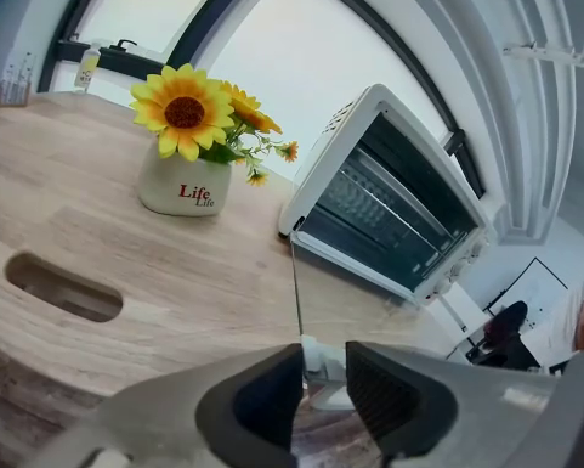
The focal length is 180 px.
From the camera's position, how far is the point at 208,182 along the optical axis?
0.218 m

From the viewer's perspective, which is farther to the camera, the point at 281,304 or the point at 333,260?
the point at 333,260

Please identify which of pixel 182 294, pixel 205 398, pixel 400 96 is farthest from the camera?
pixel 400 96

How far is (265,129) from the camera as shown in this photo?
0.232m

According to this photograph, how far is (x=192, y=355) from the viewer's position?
0.353 ft

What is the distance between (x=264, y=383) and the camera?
0.211 feet

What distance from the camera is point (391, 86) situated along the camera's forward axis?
86.4 centimetres

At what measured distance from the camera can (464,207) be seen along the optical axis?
0.837 ft

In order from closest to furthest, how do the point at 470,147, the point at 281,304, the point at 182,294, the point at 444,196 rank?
the point at 182,294 → the point at 281,304 → the point at 444,196 → the point at 470,147

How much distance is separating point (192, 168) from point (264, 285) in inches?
6.14

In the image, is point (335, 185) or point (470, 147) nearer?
point (335, 185)

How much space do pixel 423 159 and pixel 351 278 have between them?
241 mm

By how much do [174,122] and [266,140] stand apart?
145mm

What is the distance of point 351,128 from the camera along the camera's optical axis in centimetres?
21.0

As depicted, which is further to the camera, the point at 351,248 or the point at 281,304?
the point at 351,248

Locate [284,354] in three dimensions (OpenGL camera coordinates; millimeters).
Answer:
(-5, -64, -86)

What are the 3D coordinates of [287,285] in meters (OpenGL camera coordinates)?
(-0.007, -0.064, -0.225)

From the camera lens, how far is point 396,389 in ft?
0.170

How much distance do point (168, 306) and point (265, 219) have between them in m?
0.235

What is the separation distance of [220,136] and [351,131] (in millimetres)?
159

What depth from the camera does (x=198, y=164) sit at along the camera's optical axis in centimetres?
19.7

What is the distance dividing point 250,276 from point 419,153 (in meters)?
0.293

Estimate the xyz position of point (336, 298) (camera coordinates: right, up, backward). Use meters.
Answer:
(0.066, -0.096, -0.254)
